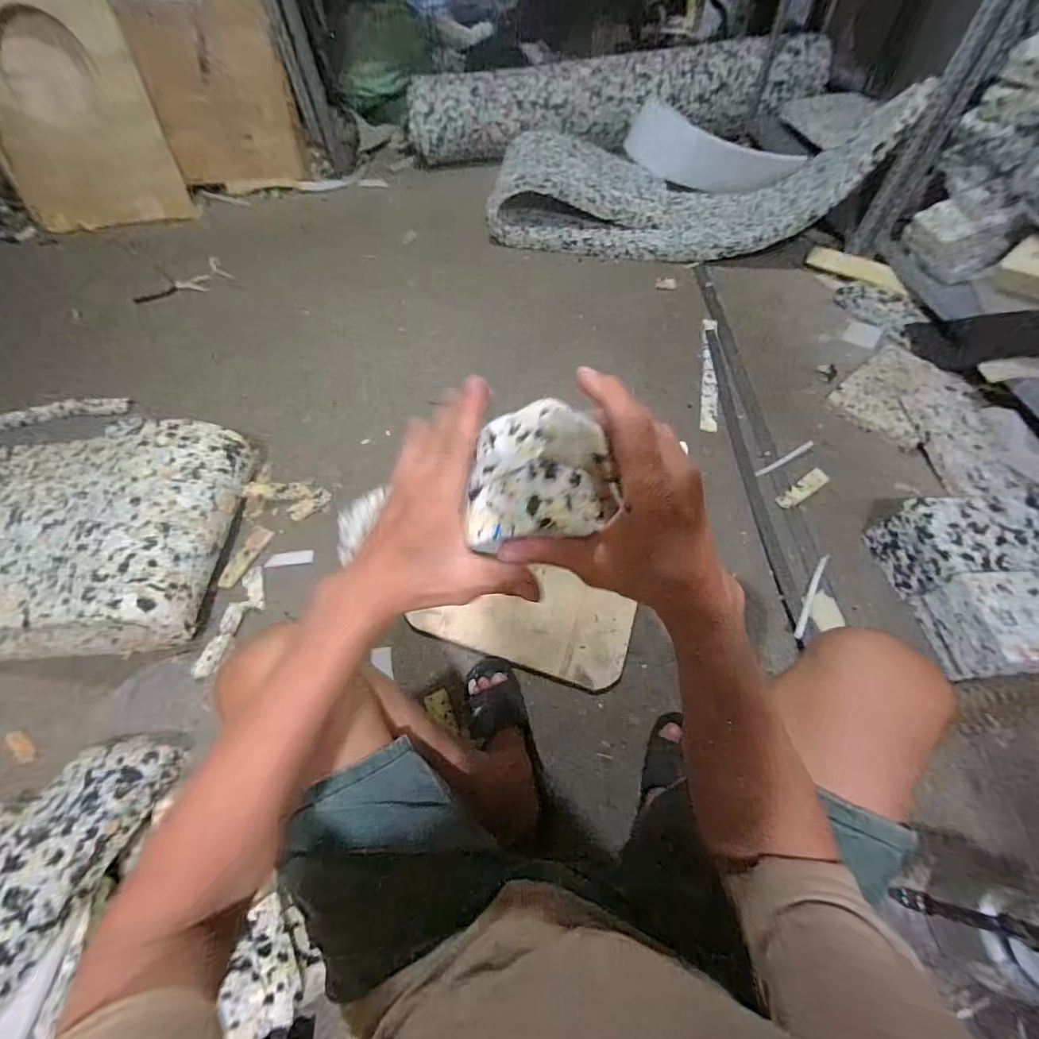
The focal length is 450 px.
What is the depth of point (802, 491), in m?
0.966
